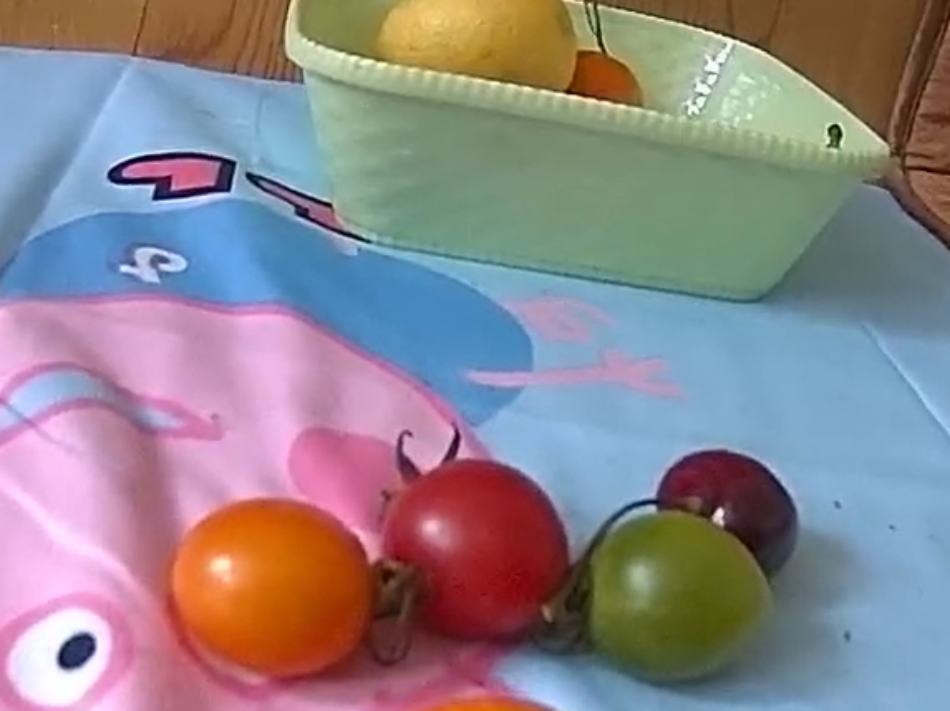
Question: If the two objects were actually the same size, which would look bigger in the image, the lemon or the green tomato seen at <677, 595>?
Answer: The green tomato

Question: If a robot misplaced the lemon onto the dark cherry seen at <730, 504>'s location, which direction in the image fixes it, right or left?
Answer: Left

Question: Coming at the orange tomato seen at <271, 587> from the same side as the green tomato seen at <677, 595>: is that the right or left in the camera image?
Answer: Right

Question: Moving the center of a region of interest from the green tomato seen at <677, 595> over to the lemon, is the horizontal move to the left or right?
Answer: Left

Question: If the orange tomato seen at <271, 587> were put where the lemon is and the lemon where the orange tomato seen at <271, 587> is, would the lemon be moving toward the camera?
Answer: Yes

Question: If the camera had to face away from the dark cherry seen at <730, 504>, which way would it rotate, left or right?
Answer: Left

